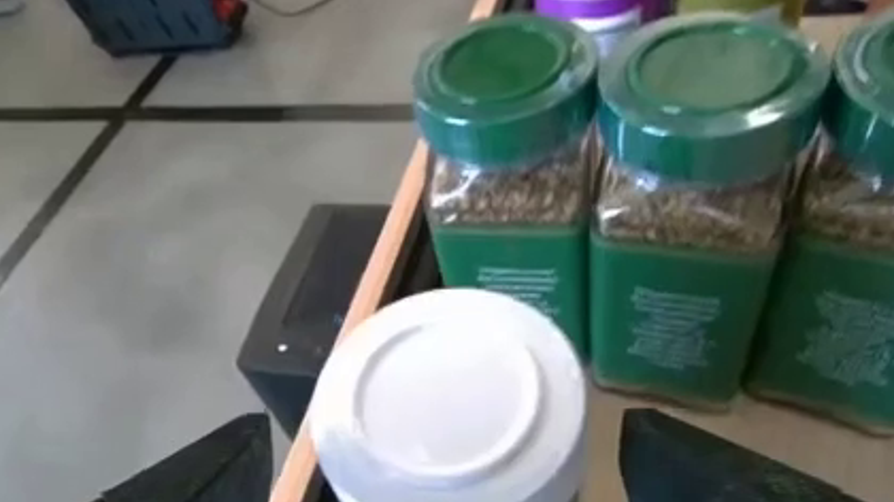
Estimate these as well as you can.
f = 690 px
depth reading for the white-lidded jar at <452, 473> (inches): 4
